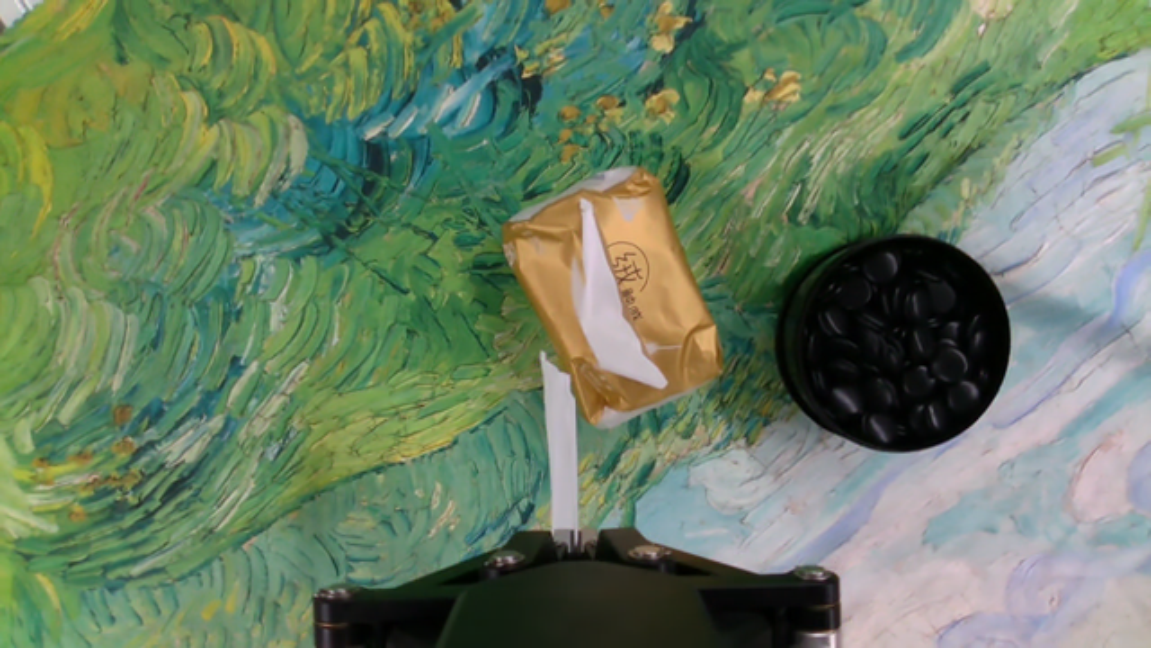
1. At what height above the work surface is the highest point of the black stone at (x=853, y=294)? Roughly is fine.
about 4 cm
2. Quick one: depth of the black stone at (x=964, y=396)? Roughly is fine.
about 49 cm
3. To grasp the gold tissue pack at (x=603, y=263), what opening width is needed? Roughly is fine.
about 9 cm
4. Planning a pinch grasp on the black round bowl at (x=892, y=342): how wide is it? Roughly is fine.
about 13 cm
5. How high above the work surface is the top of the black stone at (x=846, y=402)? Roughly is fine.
about 4 cm
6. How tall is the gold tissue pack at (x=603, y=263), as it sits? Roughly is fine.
about 8 cm
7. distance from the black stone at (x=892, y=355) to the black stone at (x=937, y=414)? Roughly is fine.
about 5 cm
